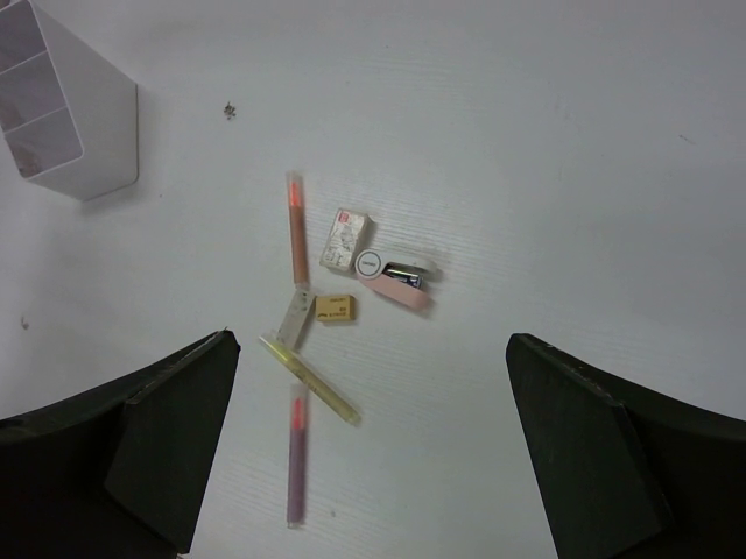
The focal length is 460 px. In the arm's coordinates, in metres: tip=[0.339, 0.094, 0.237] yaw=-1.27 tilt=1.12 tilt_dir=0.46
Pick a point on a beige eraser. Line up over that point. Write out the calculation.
Beige eraser: pixel (332, 308)
Spot straight below the gripper: (466, 369)
Error right in the picture ~ -0.111 m
Error up in the picture ~ 0.054 m
Picture right, in the arm's axes = (cos(yaw), sin(yaw)) = (cos(-1.27), sin(-1.27)) = (0.296, -0.955)
Picture up, in the arm's axes = (-sin(yaw), cos(yaw)) = (0.955, 0.296)
Move = error right * picture right + error up * picture up = -0.111 * (0.296, -0.955) + 0.054 * (0.955, 0.296) = (0.019, 0.122) m
Target = tip + move = (0.339, 0.094) + (0.019, 0.122) = (0.358, 0.216) m
Length of the move = sqrt(0.019**2 + 0.122**2) = 0.123 m
Lined up before moving (within 0.02 m)? 0.123 >= 0.02, so no
